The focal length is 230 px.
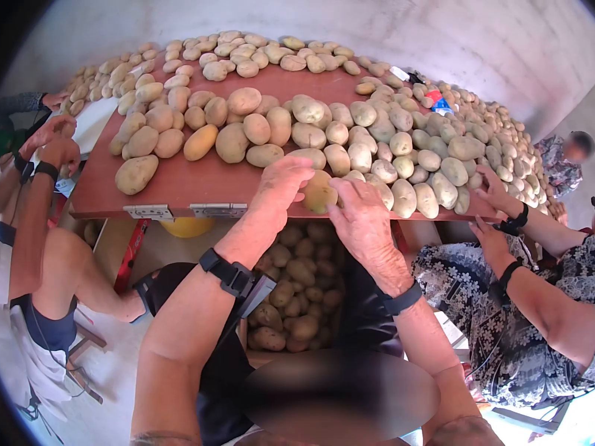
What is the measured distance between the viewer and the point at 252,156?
1.339ft

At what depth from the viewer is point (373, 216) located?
0.279 m

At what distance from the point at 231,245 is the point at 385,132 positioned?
435mm

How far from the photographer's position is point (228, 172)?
406 millimetres

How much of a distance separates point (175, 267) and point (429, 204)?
0.488 meters

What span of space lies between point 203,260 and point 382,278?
220 millimetres

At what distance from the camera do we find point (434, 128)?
0.474 m

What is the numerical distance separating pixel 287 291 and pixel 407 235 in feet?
1.524

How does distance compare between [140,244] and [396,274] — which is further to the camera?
[140,244]

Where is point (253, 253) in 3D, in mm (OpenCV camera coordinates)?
(-50, 34, 253)

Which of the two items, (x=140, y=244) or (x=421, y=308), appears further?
(x=140, y=244)

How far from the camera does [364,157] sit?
43.6cm

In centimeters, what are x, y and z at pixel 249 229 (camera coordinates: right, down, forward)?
(-5.2, 0.7, 24.7)

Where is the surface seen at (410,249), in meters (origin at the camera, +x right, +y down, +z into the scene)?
(0.398, 0.092, 0.734)

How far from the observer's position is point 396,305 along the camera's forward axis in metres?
0.268

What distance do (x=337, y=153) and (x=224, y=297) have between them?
0.334m

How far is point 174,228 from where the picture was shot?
59.6 centimetres

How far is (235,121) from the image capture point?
0.424 meters

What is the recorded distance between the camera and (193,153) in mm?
381

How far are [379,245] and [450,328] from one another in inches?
33.57
